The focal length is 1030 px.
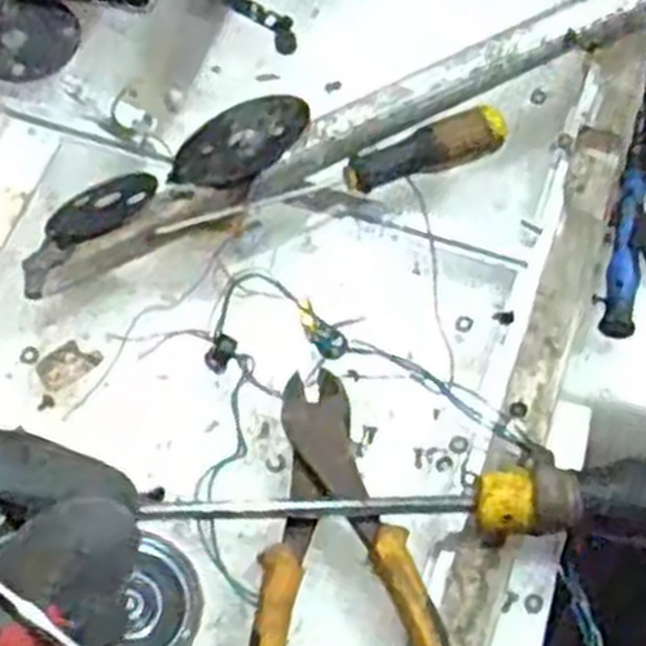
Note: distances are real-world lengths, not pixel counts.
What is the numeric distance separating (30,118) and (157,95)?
2.54 inches

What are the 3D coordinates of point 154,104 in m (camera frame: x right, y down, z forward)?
(-0.087, -0.115, 0.551)

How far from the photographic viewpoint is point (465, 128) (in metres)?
0.51

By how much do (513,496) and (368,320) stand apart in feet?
0.37

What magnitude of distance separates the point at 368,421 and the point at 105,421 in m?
0.12

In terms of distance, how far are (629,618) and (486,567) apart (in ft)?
0.97

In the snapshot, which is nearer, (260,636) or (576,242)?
(260,636)

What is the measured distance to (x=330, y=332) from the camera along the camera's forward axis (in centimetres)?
48.7

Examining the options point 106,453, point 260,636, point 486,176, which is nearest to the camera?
point 260,636

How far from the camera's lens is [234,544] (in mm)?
471

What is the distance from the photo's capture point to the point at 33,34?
57.1 centimetres

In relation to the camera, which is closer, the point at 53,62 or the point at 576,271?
the point at 576,271

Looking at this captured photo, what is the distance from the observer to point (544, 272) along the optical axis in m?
0.50

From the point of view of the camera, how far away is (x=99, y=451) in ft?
1.57

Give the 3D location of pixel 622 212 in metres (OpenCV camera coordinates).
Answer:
(0.152, -0.056, 0.512)

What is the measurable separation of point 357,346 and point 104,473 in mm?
267

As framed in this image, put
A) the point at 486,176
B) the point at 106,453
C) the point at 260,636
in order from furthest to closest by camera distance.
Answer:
the point at 486,176 → the point at 106,453 → the point at 260,636

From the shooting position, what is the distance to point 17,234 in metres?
0.53

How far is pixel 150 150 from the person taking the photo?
0.55m

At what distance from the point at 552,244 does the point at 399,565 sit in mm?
178

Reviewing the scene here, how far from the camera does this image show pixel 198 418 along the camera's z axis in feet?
1.58

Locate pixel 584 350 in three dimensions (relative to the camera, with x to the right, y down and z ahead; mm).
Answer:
(129, 14, 500)
